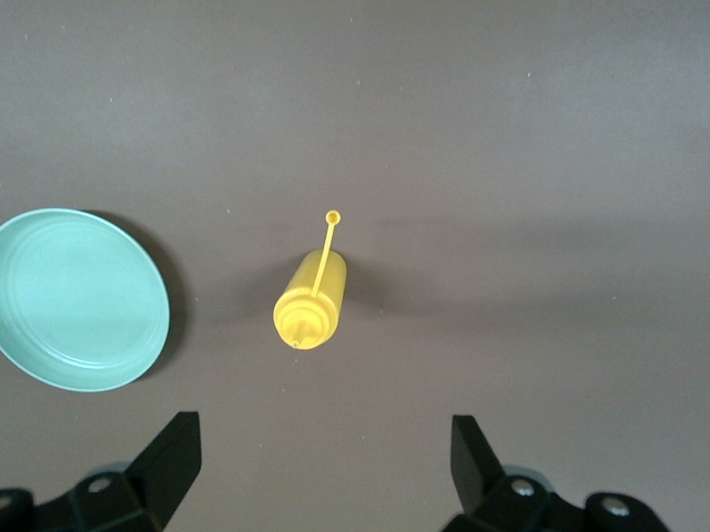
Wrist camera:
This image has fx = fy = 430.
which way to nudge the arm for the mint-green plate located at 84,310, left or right I'm going with left.
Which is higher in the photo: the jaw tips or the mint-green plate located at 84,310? In the photo, the mint-green plate located at 84,310 appears higher than the jaw tips.
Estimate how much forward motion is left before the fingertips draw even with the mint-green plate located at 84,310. 30 centimeters or so.
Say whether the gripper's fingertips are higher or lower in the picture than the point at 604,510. In the picture, the gripper's fingertips appear higher than the point at 604,510.
